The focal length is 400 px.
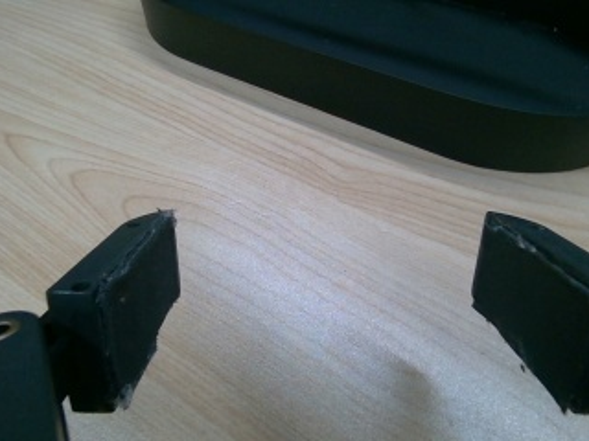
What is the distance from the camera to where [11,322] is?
0.201 feet

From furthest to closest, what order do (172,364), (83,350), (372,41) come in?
(372,41) → (172,364) → (83,350)

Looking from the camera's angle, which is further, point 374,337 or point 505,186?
point 505,186

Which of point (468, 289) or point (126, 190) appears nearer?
point (468, 289)

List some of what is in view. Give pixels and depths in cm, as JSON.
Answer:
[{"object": "tray", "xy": [457, 129], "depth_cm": 16.5}]

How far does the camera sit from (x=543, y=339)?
0.242 feet

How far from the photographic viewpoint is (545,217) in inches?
6.11

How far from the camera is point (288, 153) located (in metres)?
0.176

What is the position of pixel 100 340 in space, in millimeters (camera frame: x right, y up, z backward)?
(-31, -19, -64)

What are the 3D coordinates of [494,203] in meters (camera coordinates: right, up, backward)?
(0.080, 0.007, -0.160)

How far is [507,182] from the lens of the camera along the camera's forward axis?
6.56 inches

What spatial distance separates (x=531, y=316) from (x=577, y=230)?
0.098 m

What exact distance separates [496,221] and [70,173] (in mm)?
160

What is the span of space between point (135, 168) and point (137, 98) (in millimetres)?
52

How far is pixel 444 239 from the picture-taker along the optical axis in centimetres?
14.8

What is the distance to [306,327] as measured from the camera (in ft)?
0.410

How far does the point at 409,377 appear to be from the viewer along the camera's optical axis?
4.55 inches
